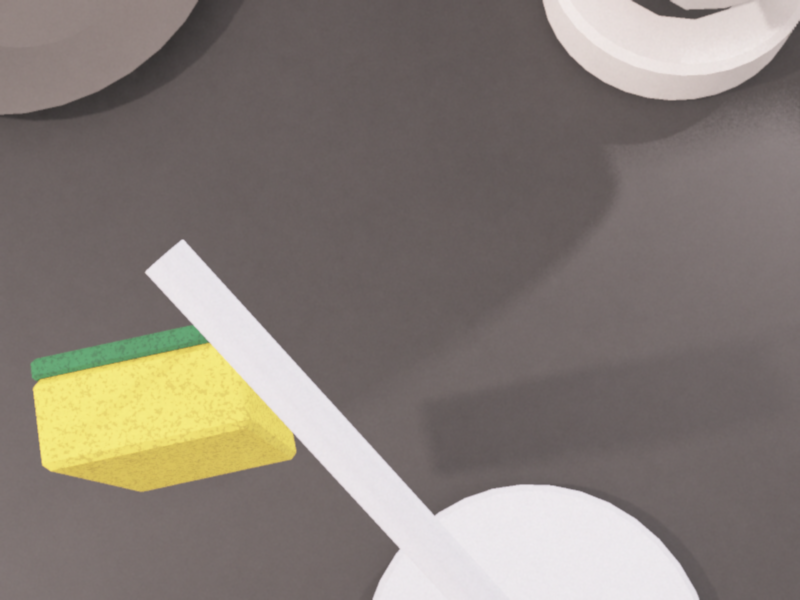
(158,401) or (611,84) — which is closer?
(158,401)

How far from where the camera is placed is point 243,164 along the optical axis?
20.47 inches

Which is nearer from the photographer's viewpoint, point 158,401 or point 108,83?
point 158,401

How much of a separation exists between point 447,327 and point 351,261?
0.194 feet

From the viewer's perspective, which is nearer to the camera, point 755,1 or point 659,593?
point 659,593

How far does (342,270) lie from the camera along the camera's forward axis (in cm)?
50.3

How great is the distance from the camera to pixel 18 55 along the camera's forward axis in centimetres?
53.4

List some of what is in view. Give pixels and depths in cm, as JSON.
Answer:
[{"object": "sponge", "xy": [152, 413], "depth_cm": 27.8}]

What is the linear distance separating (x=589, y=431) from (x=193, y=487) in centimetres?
19.2

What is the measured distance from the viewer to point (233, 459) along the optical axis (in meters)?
0.332

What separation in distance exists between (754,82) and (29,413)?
1.330 feet

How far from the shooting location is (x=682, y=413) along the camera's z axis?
18.84 inches

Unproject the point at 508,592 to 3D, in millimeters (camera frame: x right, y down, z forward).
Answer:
(49, 131, 448)

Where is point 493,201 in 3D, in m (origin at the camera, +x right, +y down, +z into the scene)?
(0.048, -0.050, 0.509)

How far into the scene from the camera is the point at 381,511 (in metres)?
0.251

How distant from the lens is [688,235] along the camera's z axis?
50.1 cm

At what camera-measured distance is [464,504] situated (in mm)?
459

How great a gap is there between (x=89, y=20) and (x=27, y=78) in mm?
48
